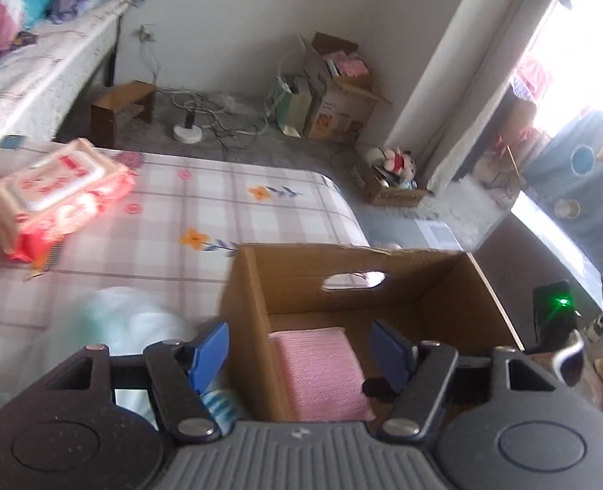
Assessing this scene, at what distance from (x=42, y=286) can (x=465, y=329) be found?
0.492 meters

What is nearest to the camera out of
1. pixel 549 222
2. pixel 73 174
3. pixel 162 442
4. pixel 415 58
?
pixel 162 442

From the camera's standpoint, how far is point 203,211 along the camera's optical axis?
43.5 cm

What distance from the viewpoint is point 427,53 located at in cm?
127.4

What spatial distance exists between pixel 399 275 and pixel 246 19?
1.642 metres

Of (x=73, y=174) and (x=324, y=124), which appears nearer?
(x=73, y=174)

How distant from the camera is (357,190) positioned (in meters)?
1.488

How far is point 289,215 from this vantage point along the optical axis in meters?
0.484

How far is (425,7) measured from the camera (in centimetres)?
123.2

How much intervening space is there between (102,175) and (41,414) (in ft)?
1.231

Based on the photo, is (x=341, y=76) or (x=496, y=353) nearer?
(x=496, y=353)

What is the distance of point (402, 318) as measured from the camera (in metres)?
0.428

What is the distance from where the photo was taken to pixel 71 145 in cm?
35.9

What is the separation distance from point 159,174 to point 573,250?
1.383m

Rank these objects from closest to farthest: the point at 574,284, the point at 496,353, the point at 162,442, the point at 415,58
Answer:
the point at 162,442 → the point at 496,353 → the point at 574,284 → the point at 415,58

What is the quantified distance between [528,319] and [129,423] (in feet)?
4.594

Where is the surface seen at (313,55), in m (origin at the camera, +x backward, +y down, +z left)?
(-1.574, -0.965, -0.064)

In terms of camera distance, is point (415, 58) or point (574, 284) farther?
point (415, 58)

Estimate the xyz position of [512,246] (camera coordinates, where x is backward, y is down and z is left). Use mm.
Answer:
(-1102, 6, -780)

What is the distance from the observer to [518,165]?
2136 millimetres

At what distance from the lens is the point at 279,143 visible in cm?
153.2

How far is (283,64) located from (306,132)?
0.434 metres

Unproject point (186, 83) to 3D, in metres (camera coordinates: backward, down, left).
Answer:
(-1.649, -0.876, 0.620)
